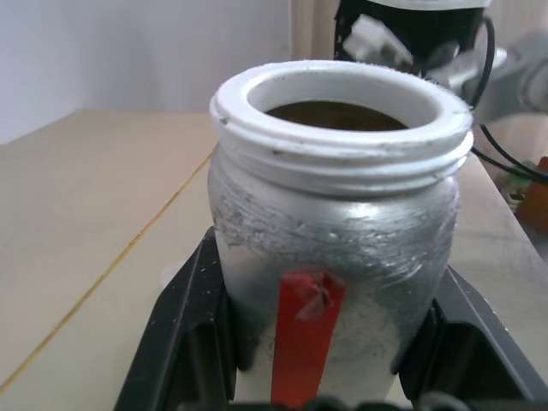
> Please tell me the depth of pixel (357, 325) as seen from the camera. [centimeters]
Close to 5.7 cm.
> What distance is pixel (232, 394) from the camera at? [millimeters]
About 66 mm from the camera.
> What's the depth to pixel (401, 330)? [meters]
Depth: 0.060 m.
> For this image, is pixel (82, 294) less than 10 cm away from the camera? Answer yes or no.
no
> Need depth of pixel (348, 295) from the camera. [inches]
Depth: 2.1 in.
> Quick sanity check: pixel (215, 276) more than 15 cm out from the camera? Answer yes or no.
no
